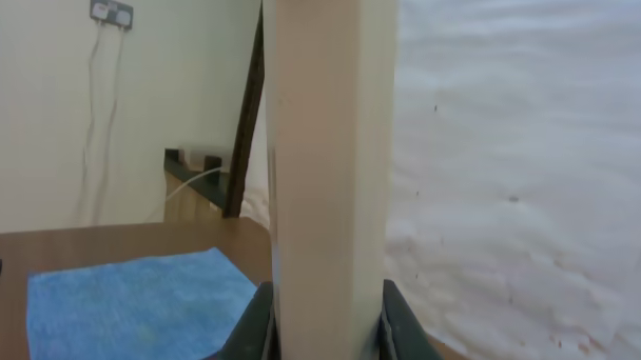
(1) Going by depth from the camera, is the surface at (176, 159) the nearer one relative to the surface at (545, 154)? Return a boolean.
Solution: False
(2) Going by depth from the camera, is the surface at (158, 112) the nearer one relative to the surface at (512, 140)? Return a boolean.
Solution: False
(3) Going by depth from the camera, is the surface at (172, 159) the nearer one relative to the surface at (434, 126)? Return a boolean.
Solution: False
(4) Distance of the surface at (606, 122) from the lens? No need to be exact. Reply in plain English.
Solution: Depth: 416 millimetres.
